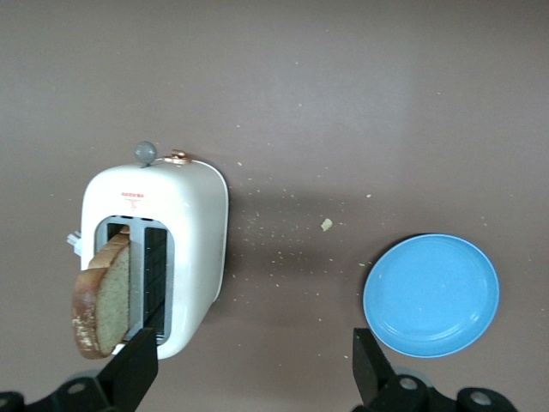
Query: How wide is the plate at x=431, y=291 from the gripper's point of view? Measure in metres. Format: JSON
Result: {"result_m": 0.197}
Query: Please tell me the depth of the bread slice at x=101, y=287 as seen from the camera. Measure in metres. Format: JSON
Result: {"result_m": 0.302}
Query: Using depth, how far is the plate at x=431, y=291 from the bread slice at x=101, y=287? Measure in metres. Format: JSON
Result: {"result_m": 0.450}
